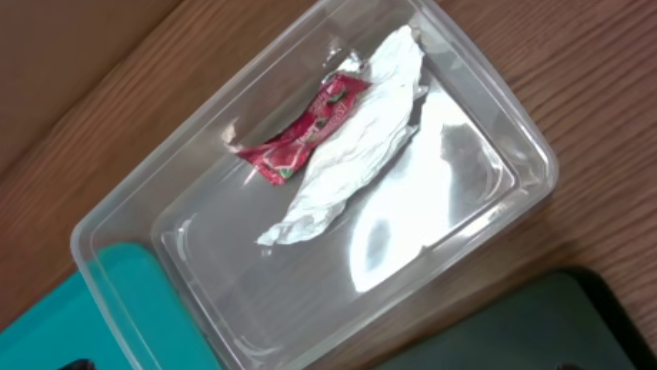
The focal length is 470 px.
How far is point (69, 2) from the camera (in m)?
0.392
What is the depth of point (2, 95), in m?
0.434
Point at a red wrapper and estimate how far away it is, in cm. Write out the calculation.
Location: (279, 156)
Opposite edges: (257, 170), (365, 81)
Apparent size = √((365 - 257)² + (170 - 81)²) = 140 px
Physical size ≈ 11.6 cm
Distance from the camera = focal length × physical size / apparent size = 470 × 11.6 / 140 = 38.9 cm
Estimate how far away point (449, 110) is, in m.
0.375
